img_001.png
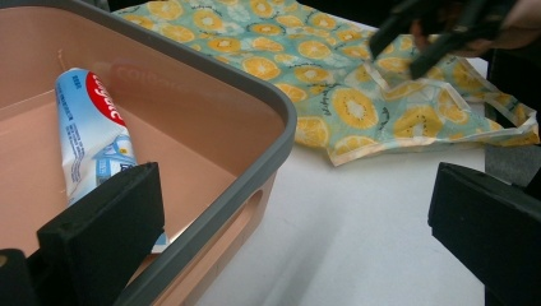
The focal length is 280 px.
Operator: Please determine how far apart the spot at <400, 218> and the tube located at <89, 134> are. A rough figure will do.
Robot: roughly 0.24 meters
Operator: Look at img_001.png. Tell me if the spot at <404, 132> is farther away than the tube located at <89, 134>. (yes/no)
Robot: yes
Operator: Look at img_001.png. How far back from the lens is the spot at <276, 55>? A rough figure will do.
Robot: roughly 0.38 meters
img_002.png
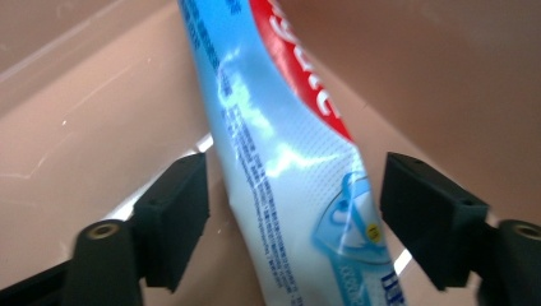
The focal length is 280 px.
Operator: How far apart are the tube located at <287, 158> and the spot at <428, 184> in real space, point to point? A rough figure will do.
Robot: roughly 0.04 meters
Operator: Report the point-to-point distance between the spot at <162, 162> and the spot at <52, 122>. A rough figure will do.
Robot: roughly 0.06 meters
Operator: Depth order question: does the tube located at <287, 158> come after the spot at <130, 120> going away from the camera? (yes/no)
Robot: no
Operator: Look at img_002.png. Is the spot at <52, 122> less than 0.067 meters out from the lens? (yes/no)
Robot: no
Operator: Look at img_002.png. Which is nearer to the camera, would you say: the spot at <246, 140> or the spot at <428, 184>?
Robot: the spot at <428, 184>
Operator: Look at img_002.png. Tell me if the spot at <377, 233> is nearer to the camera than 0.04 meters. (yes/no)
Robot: no
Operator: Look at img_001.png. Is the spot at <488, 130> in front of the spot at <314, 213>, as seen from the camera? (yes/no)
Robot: no
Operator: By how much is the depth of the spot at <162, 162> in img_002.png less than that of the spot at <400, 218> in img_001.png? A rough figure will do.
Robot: 0.09 meters
